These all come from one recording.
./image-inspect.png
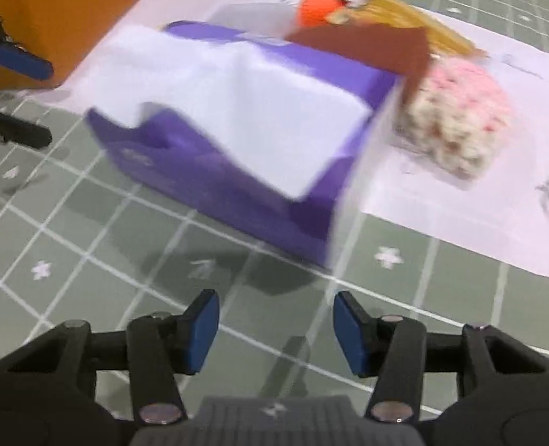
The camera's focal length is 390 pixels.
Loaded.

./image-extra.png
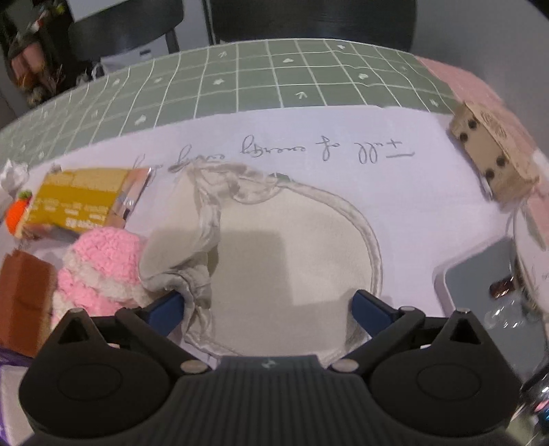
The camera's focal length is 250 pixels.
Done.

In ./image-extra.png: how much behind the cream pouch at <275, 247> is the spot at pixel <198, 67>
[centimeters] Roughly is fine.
15cm.
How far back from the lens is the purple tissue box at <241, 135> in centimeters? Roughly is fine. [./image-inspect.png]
15cm.
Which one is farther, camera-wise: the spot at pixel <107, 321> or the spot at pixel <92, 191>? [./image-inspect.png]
The spot at pixel <92, 191>.
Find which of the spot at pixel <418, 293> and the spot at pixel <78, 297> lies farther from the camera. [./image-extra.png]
The spot at pixel <418, 293>.
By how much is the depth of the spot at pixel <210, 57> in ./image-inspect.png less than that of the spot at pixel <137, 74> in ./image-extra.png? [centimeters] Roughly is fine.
14cm.
